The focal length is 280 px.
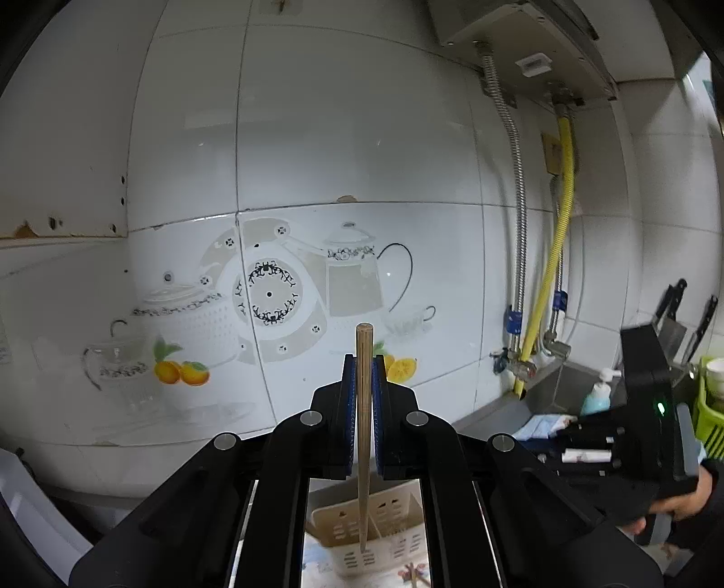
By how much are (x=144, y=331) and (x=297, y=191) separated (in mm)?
223

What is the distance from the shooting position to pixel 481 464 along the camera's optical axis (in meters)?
0.064

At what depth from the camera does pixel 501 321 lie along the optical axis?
0.442 metres

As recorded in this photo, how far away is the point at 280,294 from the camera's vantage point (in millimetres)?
284

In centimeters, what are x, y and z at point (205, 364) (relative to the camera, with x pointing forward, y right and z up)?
(26.0, -17.3, -7.8)

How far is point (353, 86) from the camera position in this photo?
271 millimetres

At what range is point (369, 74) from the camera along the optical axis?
0.901 ft

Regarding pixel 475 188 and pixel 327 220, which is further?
pixel 475 188

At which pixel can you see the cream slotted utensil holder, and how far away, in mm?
[389,529], 303 mm

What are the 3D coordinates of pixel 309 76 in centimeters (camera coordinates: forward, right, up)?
(24.7, -6.5, 25.1)

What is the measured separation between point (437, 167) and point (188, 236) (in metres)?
0.311

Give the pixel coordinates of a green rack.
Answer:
(711, 421)

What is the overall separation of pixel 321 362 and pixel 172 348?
6.83 inches

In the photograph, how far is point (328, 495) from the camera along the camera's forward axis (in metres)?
0.320

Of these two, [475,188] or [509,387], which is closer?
[475,188]

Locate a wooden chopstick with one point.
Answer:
(363, 434)

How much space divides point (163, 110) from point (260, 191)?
0.157 metres

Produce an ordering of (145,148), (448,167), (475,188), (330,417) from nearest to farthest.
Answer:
(330,417)
(145,148)
(448,167)
(475,188)

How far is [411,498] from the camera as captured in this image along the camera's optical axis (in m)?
0.294

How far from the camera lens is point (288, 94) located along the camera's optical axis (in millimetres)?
244
